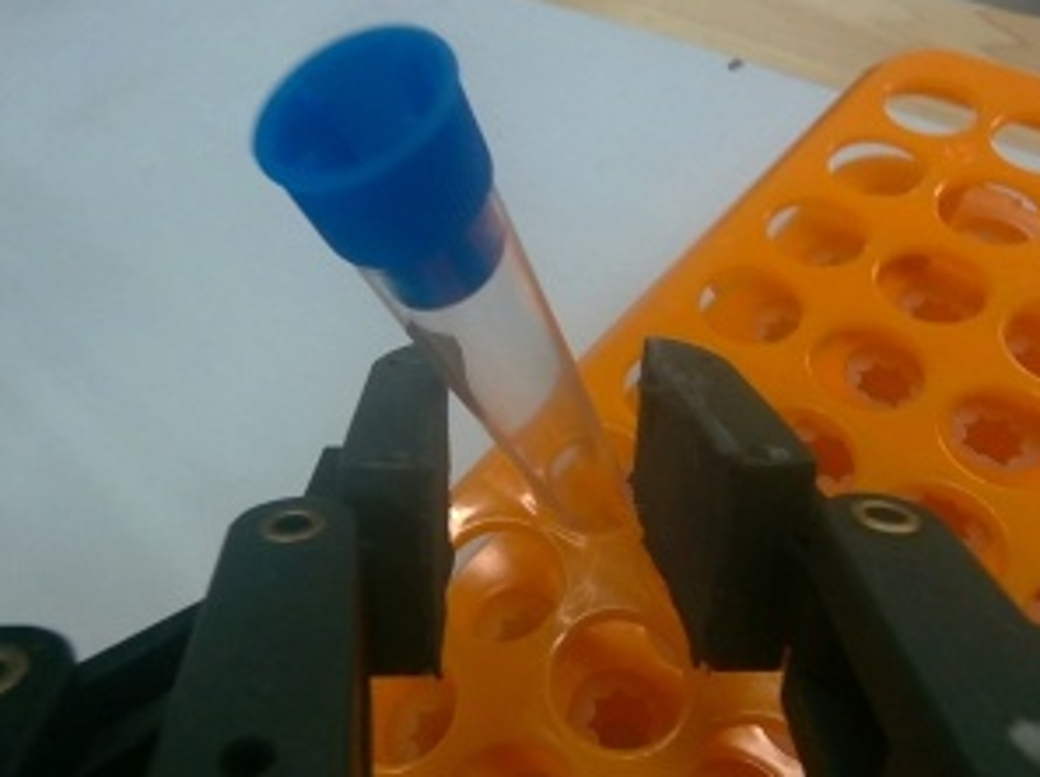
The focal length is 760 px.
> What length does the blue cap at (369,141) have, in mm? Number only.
21
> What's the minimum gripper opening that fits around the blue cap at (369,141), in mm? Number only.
14
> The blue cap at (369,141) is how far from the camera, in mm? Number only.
58
